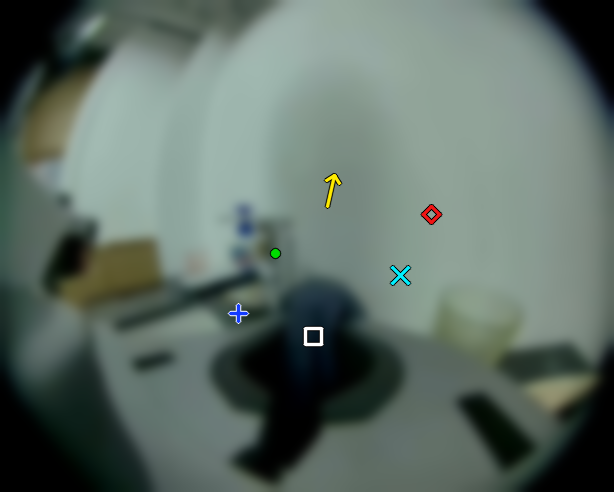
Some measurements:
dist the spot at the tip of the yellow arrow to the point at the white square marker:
9 inches.
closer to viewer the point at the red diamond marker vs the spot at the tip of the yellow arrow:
The point at the red diamond marker.
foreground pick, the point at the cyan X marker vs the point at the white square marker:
The point at the white square marker.
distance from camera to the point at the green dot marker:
7 inches.
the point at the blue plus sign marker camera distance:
10 inches.
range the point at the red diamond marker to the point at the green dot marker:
8 inches.
